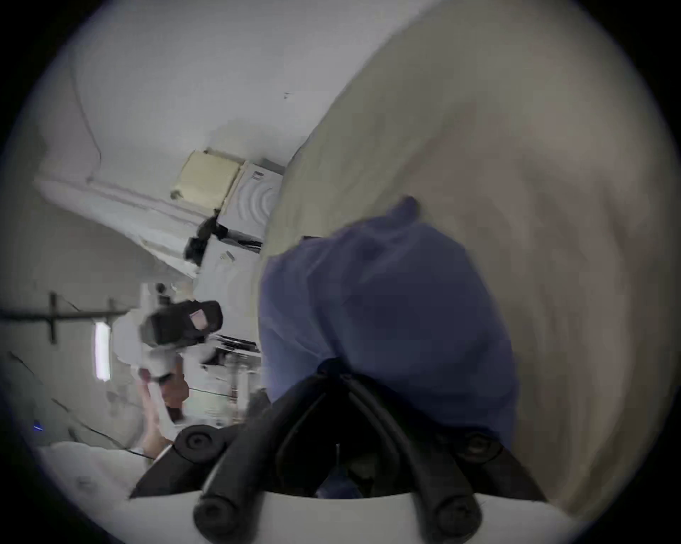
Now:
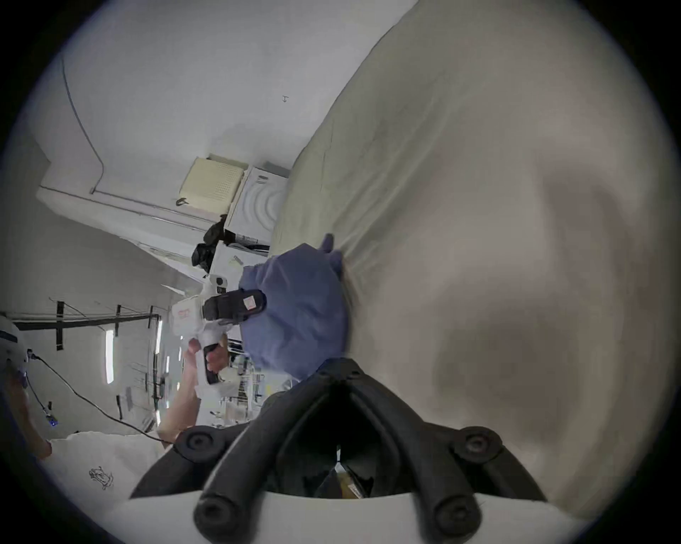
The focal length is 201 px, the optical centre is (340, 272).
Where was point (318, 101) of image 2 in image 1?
[313, 96]
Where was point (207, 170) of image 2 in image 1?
[203, 164]
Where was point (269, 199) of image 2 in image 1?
[264, 195]
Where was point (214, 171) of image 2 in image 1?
[210, 165]
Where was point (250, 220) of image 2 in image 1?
[244, 215]
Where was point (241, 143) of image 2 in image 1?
[237, 139]
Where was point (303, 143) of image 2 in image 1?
[298, 139]
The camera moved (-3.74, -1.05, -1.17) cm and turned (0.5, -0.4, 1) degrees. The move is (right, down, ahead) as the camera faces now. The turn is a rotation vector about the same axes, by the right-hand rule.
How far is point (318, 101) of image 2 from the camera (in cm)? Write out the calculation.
Match in image 1: (313, 96)
Lens distortion: too large to triangulate
Depth ≈ 85.6 cm
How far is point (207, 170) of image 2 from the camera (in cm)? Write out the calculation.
Match in image 1: (203, 164)
Lens distortion: too large to triangulate
Depth ≈ 124.4 cm
